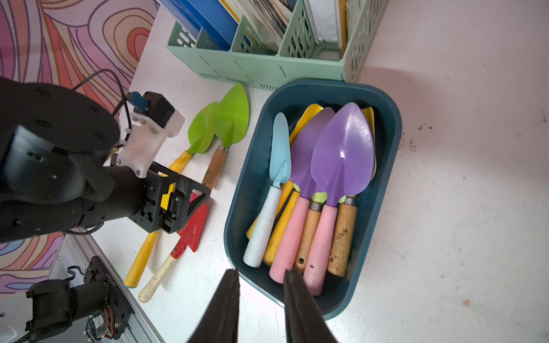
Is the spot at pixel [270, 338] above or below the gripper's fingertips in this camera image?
Below.
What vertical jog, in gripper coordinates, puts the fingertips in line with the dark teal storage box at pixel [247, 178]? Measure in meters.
Down: 0.042 meters.
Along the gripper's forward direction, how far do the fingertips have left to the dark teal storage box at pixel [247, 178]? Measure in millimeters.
~178 millimeters.
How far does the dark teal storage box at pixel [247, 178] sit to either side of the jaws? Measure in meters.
Left: 0.028 meters.
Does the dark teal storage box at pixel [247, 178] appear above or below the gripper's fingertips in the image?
Above.
